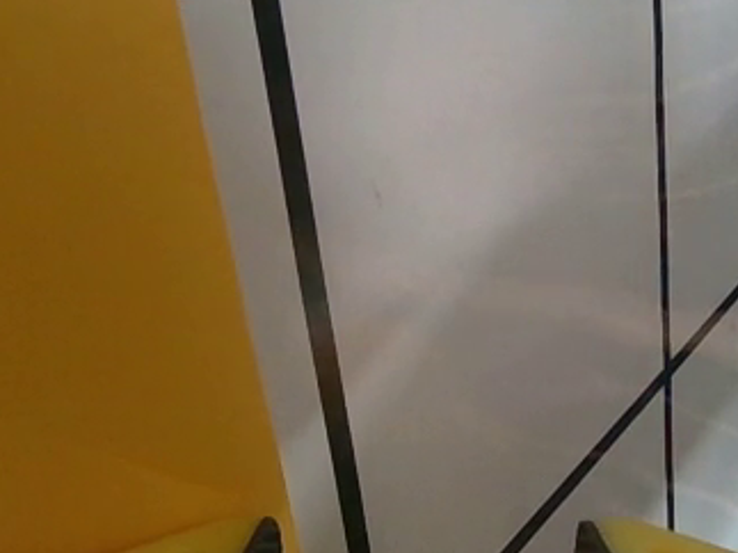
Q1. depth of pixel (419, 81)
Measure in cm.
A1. Roughly 11.6 cm.

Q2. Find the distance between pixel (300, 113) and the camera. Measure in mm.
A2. I'd estimate 101 mm.

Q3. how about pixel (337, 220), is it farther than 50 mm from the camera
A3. yes

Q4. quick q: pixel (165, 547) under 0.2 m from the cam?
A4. yes

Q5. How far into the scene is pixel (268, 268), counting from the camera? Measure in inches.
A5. Depth: 4.0 in.

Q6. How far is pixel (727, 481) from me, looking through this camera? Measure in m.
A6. The depth is 0.245 m.

